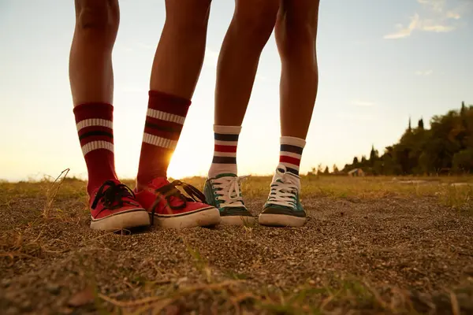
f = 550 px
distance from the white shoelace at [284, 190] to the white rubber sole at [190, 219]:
0.30 meters
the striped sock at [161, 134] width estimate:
0.08 meters
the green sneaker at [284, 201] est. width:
0.08 meters
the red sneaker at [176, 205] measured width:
0.10 meters
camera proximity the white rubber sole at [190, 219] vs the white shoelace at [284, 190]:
the white rubber sole
